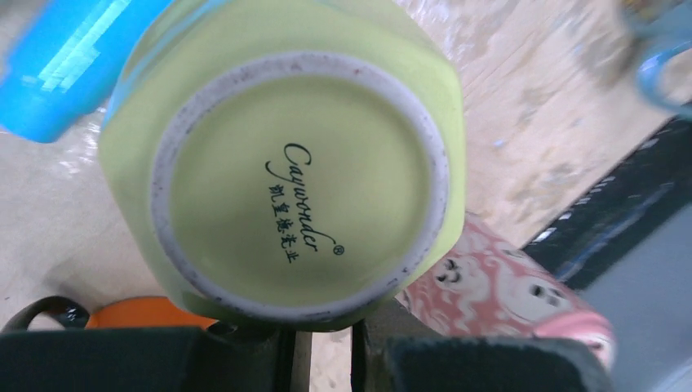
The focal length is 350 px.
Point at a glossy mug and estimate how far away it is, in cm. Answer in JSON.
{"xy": [281, 140], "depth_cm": 6.1}
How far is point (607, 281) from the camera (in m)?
0.364
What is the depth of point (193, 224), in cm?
6.5
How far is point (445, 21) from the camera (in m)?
0.191
